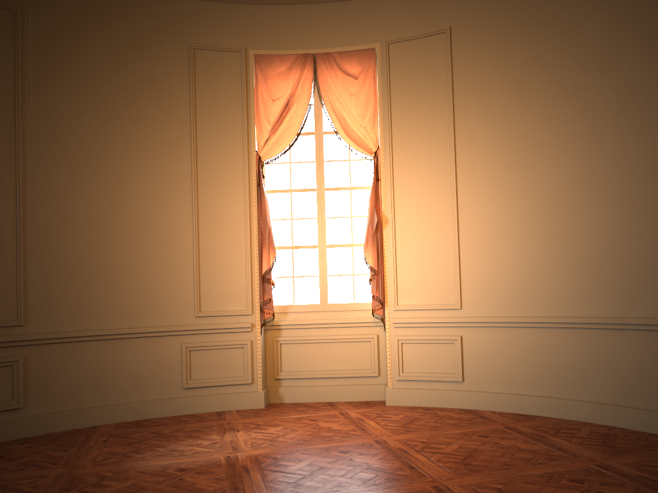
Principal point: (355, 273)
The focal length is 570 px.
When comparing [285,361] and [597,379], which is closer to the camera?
[597,379]

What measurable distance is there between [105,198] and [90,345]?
140 cm

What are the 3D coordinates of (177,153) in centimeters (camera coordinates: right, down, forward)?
(-181, -121, 580)

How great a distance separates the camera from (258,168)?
598 centimetres

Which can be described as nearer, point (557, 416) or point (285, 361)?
point (557, 416)

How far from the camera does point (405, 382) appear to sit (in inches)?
228

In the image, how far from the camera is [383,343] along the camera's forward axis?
20.1ft

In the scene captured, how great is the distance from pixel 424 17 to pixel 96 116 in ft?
11.1

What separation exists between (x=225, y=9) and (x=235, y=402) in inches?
162

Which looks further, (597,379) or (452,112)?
(452,112)

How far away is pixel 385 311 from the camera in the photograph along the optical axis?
587 centimetres

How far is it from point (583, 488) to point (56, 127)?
204 inches

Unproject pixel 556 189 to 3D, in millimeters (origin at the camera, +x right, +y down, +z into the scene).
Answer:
(1786, -743, 5052)

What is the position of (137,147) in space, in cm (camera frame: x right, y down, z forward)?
(-215, -124, 564)

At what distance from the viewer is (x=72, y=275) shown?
5262 millimetres

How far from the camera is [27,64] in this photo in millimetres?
5102

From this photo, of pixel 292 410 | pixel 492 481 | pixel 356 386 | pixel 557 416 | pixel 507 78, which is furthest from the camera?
pixel 356 386

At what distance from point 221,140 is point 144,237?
1268mm

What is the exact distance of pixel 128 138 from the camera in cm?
560

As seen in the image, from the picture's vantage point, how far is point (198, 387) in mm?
5765

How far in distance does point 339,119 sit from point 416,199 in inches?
46.6

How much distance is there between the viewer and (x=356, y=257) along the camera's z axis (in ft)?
20.2

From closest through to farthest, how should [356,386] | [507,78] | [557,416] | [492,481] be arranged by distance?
1. [492,481]
2. [557,416]
3. [507,78]
4. [356,386]
